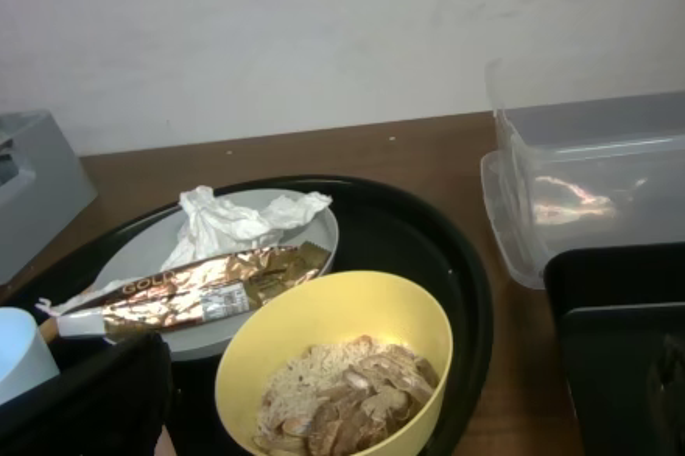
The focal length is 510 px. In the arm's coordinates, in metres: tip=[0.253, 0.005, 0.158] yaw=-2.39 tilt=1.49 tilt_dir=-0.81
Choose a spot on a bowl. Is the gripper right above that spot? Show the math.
Bowl: at (351, 305)
Going straight down, the gripper lands: below the image
Offset right in the image ≈ -0.053 m
Offset up in the image ≈ 0.157 m
Image right, in the arm's axes = (cos(yaw), sin(yaw)) = (cos(-2.39), sin(-2.39)) = (-0.731, -0.683)
Image up, in the arm's axes = (-sin(yaw), cos(yaw)) = (0.683, -0.731)
Move = offset right × image right + offset up × image up = -0.053 × (-0.731, -0.683) + 0.157 × (0.683, -0.731) = (0.146, -0.079) m
Goal = tip + move = (0.253, 0.005) + (0.146, -0.079) = (0.399, -0.074) m
Length of the move = √(0.146² + (-0.079)²) = 0.166 m
Lined up (within 0.02 m)? 0.166 ≥ 0.02, so no
